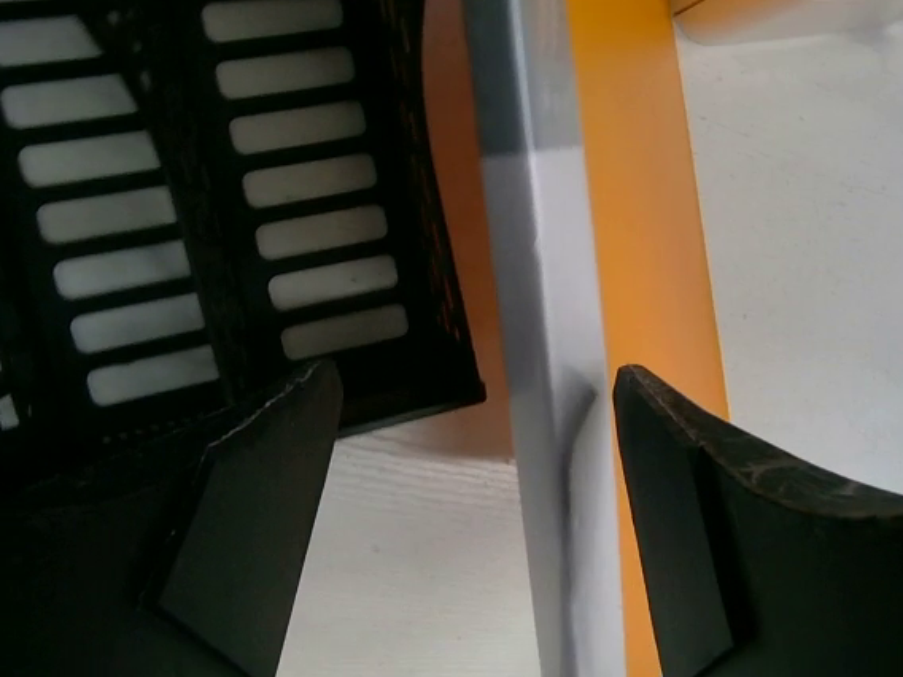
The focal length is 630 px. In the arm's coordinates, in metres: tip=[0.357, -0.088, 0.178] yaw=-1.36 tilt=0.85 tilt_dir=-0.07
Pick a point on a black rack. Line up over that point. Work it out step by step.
Black rack: pixel (239, 158)
Spot straight below the gripper: (386, 317)
Offset right in the image ≈ -0.064 m
Offset up in the image ≈ 0.072 m
Image right, in the arm's axes = (cos(yaw), sin(yaw)) = (cos(-1.36), sin(-1.36)) = (0.209, -0.978)
Image up, in the arm's axes = (-sin(yaw), cos(yaw)) = (0.978, 0.209)
Move = offset right × image right + offset up × image up = -0.064 × (0.209, -0.978) + 0.072 × (0.978, 0.209) = (0.057, 0.078) m
Target = tip + move = (0.357, -0.088) + (0.057, 0.078) = (0.414, -0.010) m
Length of the move = √(0.057² + 0.078²) = 0.097 m
Lined up before moving (within 0.02 m)? 0.097 ≥ 0.02, so no
